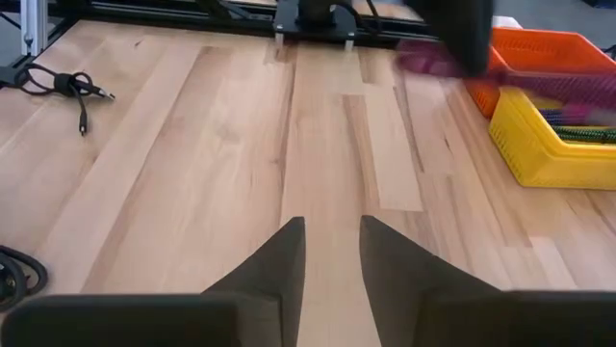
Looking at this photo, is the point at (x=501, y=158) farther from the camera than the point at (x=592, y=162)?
yep
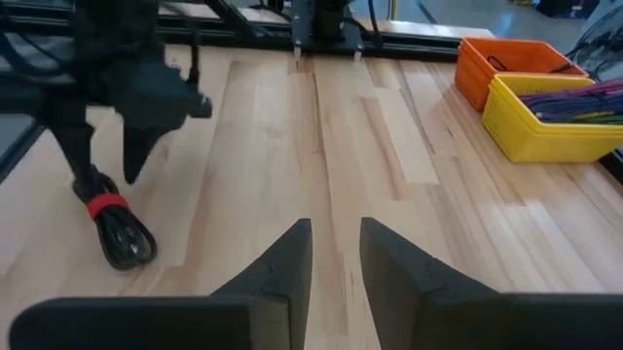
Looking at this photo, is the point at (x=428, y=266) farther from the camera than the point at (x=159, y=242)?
nope
